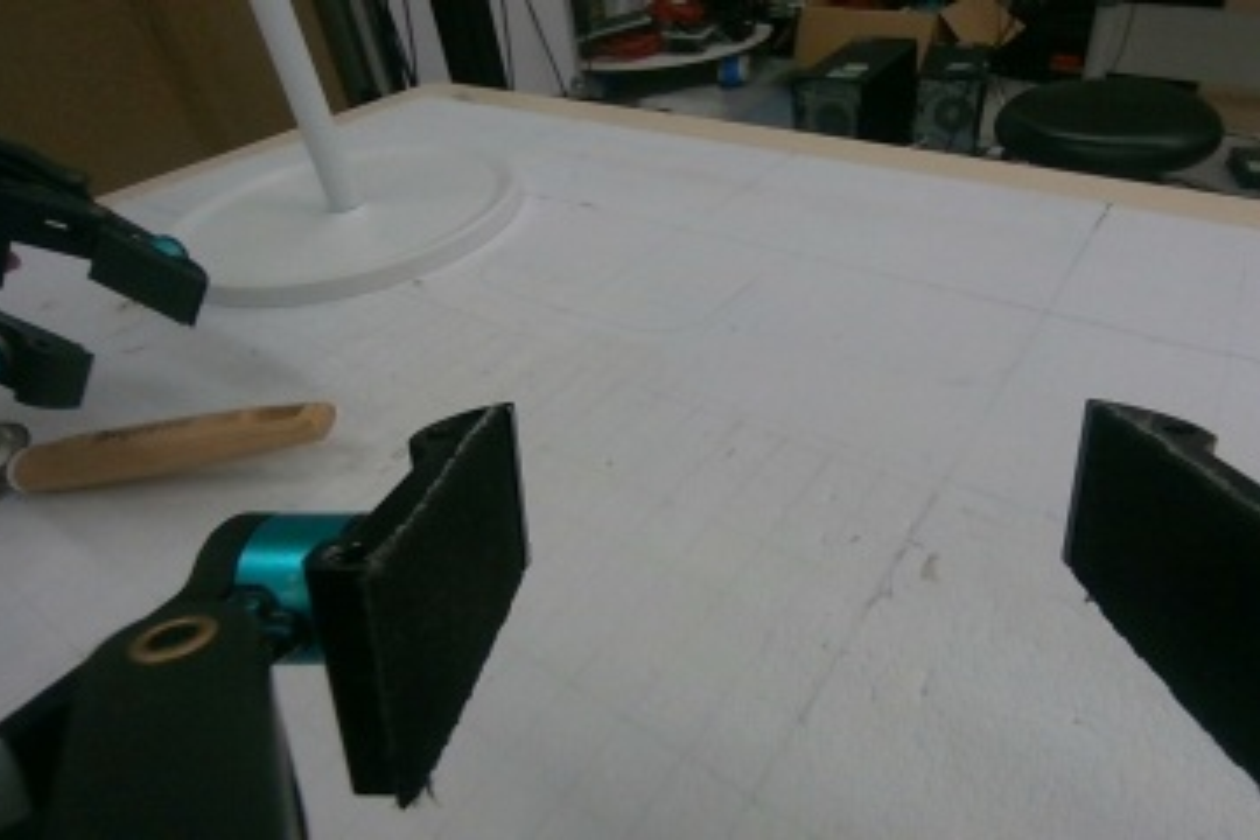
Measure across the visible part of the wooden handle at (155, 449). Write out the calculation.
Physical size ≈ 12.3 cm
Endpoints: (8, 473), (329, 422)
Size in the image = √((329 − 8)² + (473 − 422)²) = 325 px
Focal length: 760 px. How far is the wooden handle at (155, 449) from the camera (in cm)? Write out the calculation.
Depth = focal length × physical size ÷ size in the image = 760 × 12.3 ÷ 325 = 28.8 cm
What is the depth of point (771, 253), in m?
0.401
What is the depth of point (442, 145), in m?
0.544
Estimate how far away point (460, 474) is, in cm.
8.2
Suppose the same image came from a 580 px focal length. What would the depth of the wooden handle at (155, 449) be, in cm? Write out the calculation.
Depth = focal length × physical size ÷ size in the image = 580 × 12.3 ÷ 325 = 22.0 cm
